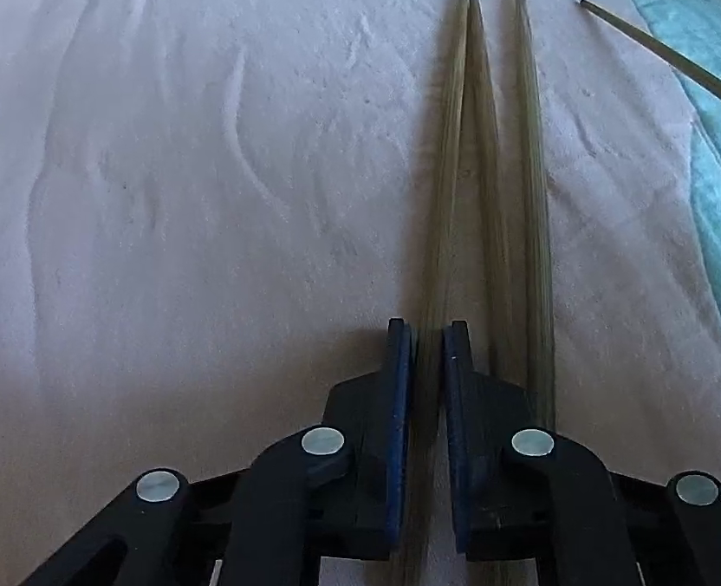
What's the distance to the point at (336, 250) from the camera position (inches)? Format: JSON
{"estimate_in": 5.7}
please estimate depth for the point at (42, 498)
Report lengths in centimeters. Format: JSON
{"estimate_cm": 10.5}
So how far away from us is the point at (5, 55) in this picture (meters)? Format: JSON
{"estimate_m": 0.181}
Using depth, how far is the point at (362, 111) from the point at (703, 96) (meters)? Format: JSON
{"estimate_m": 0.159}
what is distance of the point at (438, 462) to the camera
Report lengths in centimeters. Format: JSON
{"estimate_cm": 11.6}
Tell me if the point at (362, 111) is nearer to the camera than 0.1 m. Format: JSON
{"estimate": false}
